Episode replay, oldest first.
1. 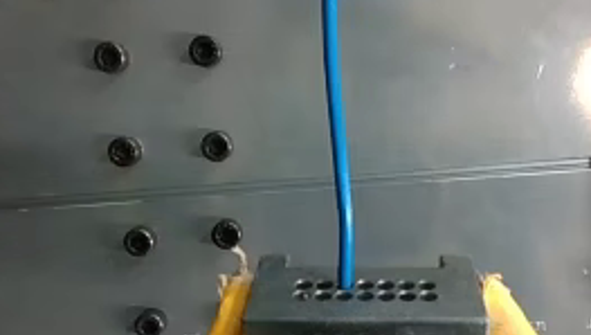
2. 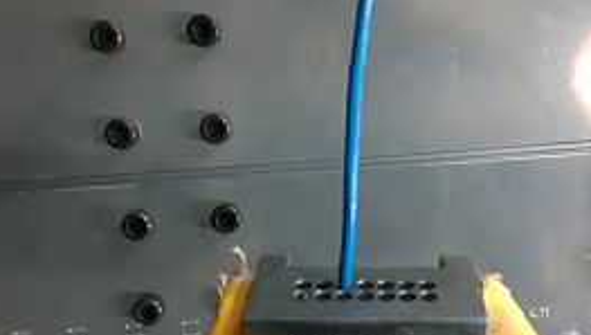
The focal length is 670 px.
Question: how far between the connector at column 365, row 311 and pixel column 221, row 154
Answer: It comes to 12.4 cm.

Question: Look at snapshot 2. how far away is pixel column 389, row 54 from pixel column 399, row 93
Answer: It's about 1.2 cm.

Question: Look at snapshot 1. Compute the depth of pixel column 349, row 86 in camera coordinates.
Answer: Maybe 22.0 cm.

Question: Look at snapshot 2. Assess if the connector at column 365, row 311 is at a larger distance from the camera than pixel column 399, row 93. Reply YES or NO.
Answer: NO

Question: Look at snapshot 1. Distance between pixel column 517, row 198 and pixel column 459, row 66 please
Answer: Roughly 4.8 cm.

